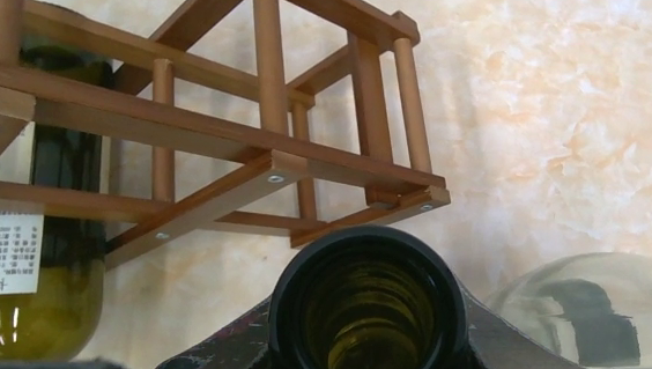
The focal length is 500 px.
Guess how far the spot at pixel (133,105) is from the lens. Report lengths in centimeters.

18.6 centimeters

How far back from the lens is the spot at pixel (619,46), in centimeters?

41.5 centimeters

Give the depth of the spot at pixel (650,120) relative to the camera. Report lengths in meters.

0.388 meters

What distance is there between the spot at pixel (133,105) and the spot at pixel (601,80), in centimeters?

37.9 centimeters

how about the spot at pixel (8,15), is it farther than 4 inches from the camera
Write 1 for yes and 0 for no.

1

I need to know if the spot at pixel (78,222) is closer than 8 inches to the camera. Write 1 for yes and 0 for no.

0

